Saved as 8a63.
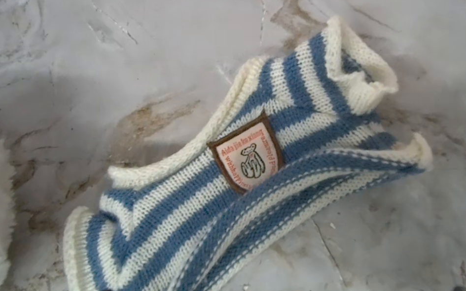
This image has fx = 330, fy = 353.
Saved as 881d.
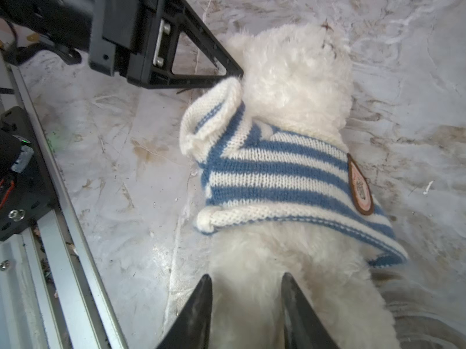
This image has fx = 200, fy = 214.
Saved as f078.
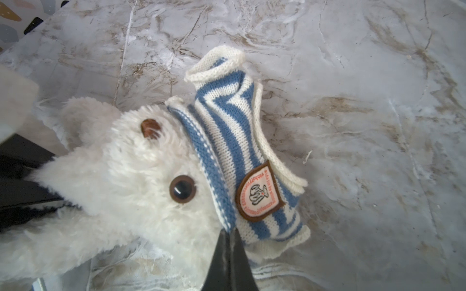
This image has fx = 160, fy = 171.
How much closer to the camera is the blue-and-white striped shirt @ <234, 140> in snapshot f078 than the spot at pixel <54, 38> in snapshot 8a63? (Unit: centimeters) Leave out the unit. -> 14.5
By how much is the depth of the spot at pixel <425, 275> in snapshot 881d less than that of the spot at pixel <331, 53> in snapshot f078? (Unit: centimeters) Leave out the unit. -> 6.6
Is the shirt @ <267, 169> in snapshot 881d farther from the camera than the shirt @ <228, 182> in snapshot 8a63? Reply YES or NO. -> NO.
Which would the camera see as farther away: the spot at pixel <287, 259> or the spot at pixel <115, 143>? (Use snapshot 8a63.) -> spot at pixel <115, 143>
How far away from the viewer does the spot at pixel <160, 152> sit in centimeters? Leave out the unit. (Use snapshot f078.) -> 11.0
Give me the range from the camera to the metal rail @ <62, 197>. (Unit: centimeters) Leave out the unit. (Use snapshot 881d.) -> 26.1
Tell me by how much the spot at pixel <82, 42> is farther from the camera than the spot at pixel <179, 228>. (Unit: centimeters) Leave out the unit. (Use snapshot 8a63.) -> 6.6
